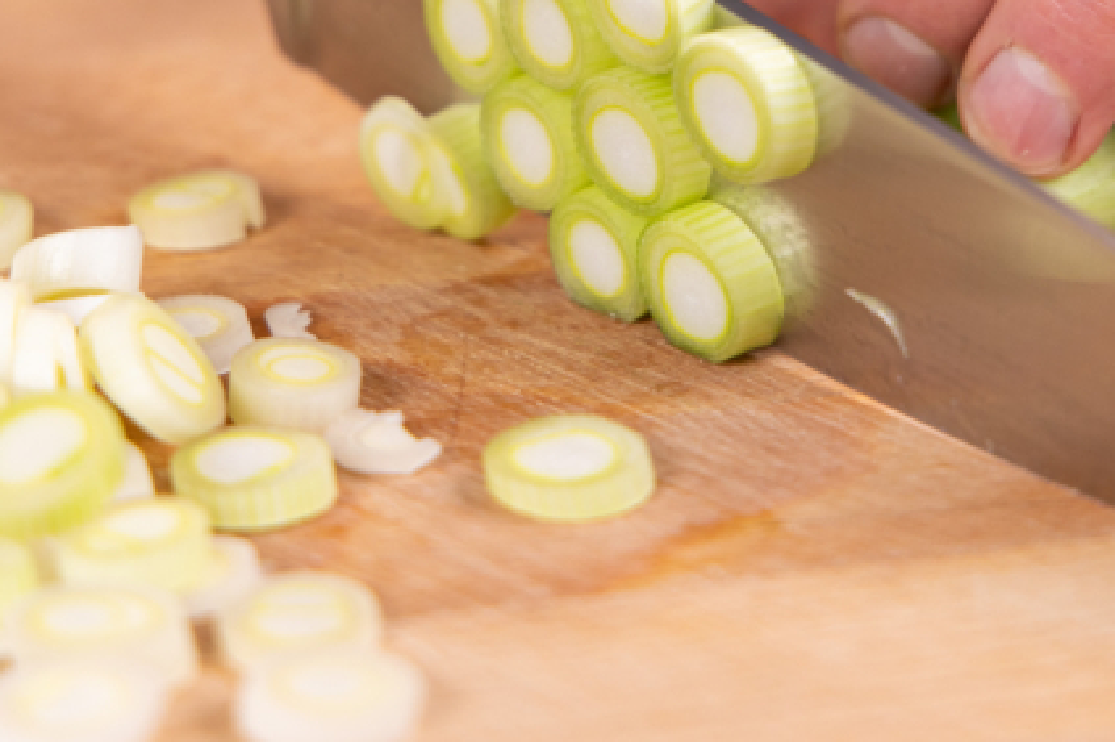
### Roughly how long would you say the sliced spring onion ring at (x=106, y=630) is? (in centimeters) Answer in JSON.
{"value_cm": 2.0}

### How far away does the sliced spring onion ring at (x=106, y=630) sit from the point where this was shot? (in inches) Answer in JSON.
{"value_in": 11.5}

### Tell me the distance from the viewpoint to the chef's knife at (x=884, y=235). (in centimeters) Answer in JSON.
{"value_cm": 34.0}

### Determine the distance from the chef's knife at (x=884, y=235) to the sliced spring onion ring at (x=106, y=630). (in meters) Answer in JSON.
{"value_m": 0.105}

